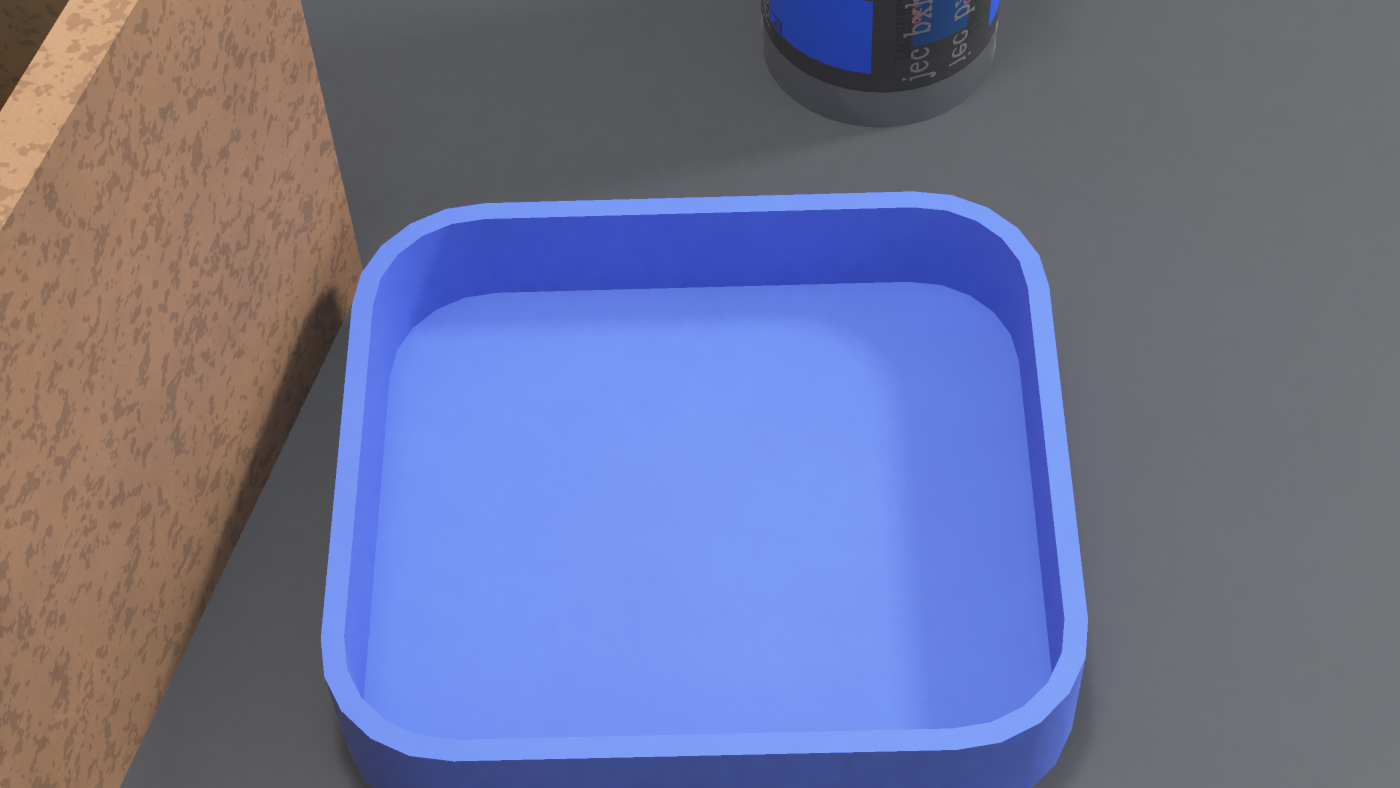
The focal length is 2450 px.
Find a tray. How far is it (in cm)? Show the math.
Pixel: (705, 500)
Endpoints: (335, 489), (1072, 489)
Span in the image = 1072 - 335 = 737 px
Physical span ≈ 18.0 cm
Depth = focal length · physical span / span in the image = 2450 · 18.0 / 737 = 59.8 cm
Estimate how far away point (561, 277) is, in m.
0.669
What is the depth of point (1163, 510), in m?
0.630
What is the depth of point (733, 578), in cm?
61.9
